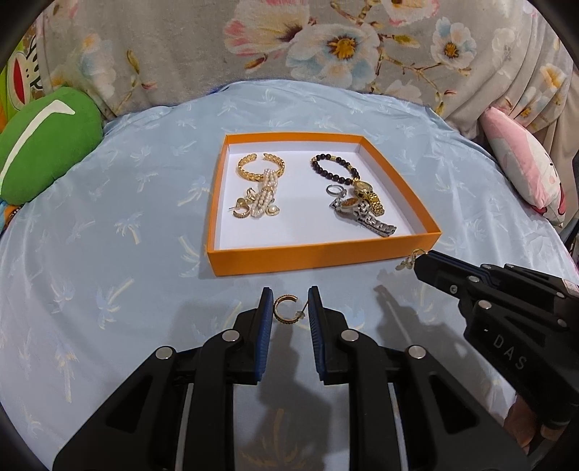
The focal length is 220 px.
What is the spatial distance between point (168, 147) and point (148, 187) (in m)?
0.106

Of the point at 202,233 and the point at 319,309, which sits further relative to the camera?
the point at 202,233

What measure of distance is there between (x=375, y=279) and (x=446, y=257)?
0.067 metres

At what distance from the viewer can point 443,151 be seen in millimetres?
388

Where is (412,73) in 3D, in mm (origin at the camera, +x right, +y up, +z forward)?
(319, 422, 396)

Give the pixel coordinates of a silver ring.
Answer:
(333, 190)

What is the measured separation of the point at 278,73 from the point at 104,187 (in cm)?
43.3

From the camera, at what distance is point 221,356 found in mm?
66

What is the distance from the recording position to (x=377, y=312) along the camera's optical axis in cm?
15.6

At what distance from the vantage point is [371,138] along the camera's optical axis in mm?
365

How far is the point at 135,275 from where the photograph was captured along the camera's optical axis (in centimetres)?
16.0

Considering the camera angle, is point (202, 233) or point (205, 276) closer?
point (205, 276)

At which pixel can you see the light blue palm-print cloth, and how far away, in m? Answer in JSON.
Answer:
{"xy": [109, 254], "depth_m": 0.170}

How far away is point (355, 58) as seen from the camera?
0.379m

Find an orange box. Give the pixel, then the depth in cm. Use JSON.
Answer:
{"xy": [326, 259], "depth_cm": 17.2}

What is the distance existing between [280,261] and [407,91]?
0.599 metres

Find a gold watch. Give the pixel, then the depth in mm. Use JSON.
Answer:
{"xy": [369, 194], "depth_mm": 235}

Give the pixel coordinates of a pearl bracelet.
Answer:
(266, 196)

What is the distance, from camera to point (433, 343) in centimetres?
13.5

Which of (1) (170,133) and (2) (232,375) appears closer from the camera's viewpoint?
(2) (232,375)

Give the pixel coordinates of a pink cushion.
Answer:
(525, 170)

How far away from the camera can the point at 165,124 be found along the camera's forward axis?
0.344m

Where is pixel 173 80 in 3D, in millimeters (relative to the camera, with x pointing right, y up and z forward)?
(-268, 356, 369)
